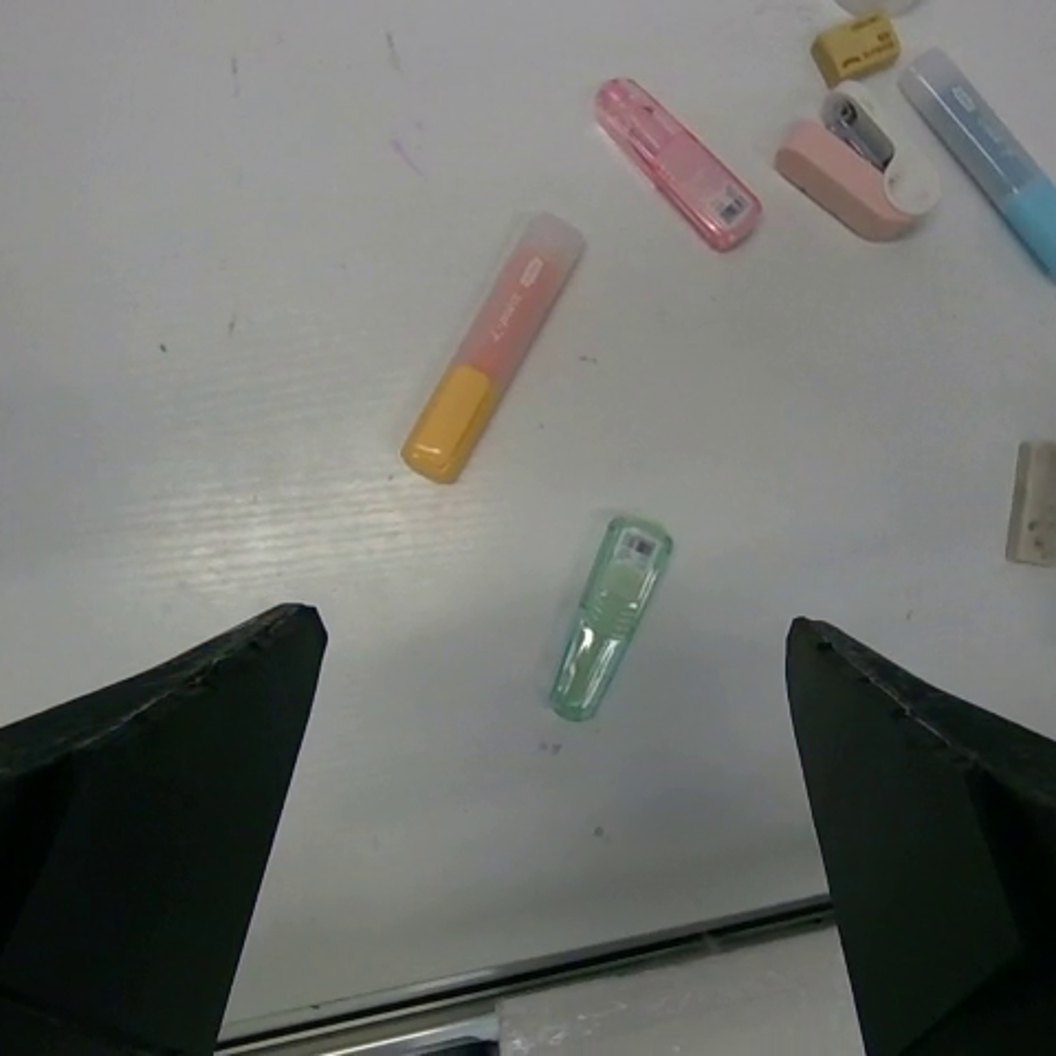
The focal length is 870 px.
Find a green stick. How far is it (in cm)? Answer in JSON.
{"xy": [610, 619], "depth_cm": 34.6}
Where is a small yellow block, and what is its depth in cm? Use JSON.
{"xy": [852, 45], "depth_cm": 37.1}
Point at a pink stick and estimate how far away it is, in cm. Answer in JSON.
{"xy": [676, 166], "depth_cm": 35.7}
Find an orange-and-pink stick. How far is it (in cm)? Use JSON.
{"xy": [491, 350], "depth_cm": 34.2}
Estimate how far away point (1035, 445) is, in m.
0.377
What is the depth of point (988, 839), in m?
0.074
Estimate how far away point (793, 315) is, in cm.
37.2
